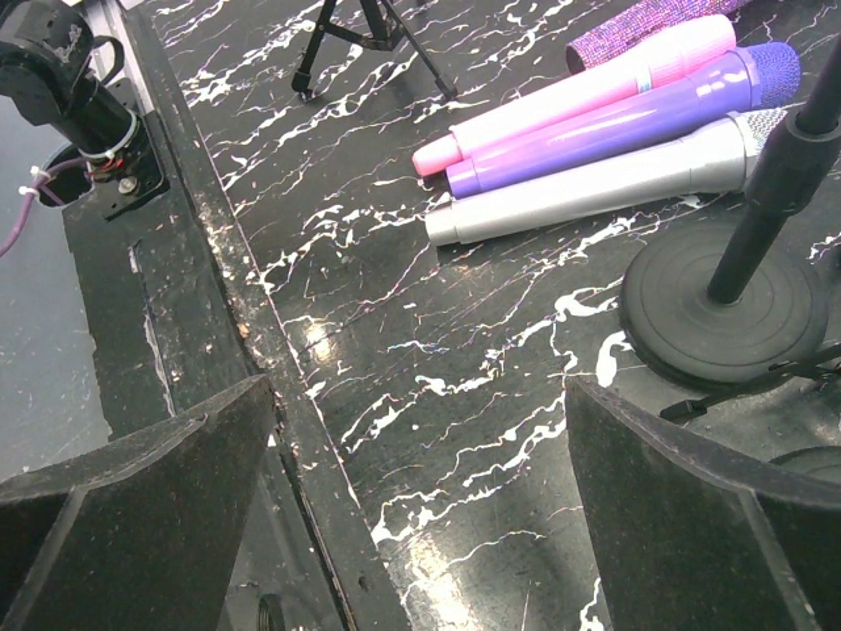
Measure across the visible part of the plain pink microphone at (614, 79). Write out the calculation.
Physical size ≈ 23.5 cm
Edge pixels: (418, 170), (732, 26)
Size in pixels = √((732 − 418)² + (170 − 26)²) = 345 px
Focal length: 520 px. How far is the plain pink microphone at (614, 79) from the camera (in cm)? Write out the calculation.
Depth = focal length × physical size ÷ size in pixels = 520 × 23.5 ÷ 345 = 35.4 cm
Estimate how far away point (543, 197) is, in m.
0.340
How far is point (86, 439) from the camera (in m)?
0.388
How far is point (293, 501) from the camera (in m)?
0.333
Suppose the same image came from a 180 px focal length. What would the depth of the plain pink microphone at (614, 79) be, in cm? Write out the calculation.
Depth = focal length × physical size ÷ size in pixels = 180 × 23.5 ÷ 345 = 12.3 cm
